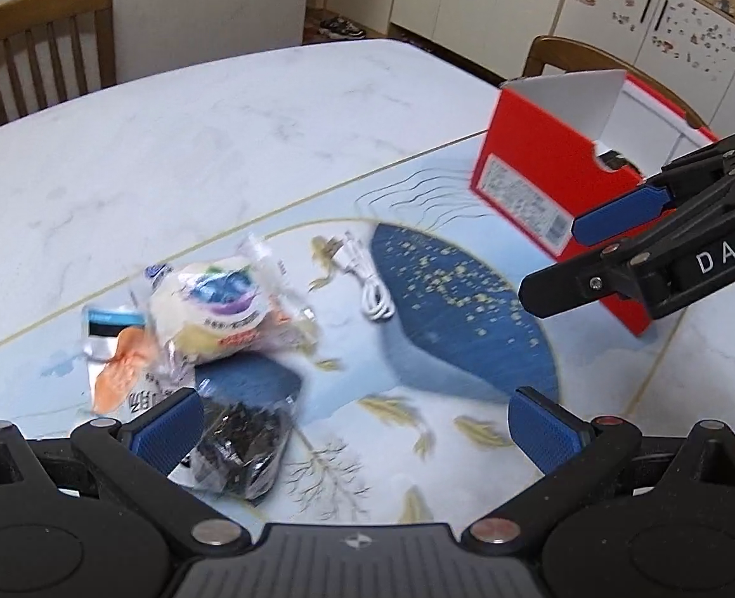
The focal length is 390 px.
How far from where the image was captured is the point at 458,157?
1.279ft

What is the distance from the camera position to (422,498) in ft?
0.64

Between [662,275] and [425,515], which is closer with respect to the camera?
[662,275]

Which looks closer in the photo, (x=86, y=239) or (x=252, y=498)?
(x=252, y=498)

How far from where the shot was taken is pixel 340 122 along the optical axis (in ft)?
1.31

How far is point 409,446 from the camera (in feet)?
0.70

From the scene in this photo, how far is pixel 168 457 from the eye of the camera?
9.8 cm

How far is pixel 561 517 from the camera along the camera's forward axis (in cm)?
5.7

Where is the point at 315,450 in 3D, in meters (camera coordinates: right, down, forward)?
(-0.028, 0.083, 0.205)

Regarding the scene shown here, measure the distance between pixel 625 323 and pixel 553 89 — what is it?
0.24 meters

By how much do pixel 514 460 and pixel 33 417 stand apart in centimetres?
30.1

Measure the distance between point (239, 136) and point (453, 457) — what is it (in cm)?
34.4

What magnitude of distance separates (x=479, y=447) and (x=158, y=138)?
1.311 ft

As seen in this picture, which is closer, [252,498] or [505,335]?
[252,498]

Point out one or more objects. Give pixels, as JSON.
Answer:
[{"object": "bun packet", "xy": [219, 310]}, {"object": "white cable", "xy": [371, 287]}, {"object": "red shoebox", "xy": [539, 191]}, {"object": "black packet", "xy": [241, 449]}, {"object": "orange-and-silver packet", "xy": [120, 370]}]

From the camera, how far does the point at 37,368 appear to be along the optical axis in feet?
0.64

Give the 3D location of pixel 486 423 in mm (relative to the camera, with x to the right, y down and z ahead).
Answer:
(73, 77, 227)

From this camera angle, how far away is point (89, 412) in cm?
18.9
